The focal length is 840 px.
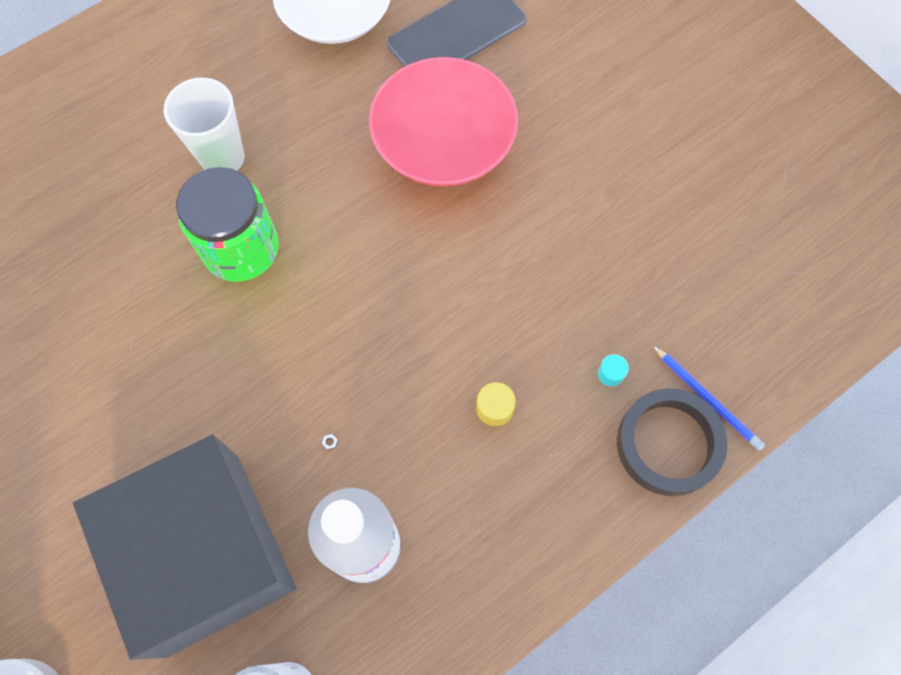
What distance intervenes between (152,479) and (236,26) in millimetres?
561

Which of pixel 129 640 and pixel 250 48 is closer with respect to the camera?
pixel 129 640

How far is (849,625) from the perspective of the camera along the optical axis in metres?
1.032

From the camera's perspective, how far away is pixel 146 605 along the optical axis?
2.226 feet

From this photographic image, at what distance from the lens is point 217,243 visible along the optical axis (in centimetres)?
79.7

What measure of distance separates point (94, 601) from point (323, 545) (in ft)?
0.889

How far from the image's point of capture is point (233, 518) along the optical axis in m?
0.702

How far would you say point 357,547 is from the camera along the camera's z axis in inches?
25.24

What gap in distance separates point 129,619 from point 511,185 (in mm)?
565

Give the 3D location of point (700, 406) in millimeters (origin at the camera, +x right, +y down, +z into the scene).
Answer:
(241, 66, 807)

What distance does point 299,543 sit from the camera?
78.7cm

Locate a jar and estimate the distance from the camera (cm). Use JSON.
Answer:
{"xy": [227, 223], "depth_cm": 78.6}

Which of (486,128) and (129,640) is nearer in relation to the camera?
(129,640)

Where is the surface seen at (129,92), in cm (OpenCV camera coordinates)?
(-36.6, -28.0, 96.0)

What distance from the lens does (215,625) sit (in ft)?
2.379

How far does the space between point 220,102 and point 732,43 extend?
23.16 inches

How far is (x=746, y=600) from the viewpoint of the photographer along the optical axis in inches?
55.28

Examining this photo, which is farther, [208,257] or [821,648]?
[821,648]

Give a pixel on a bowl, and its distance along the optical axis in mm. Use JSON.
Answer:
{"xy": [443, 121], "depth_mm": 941}
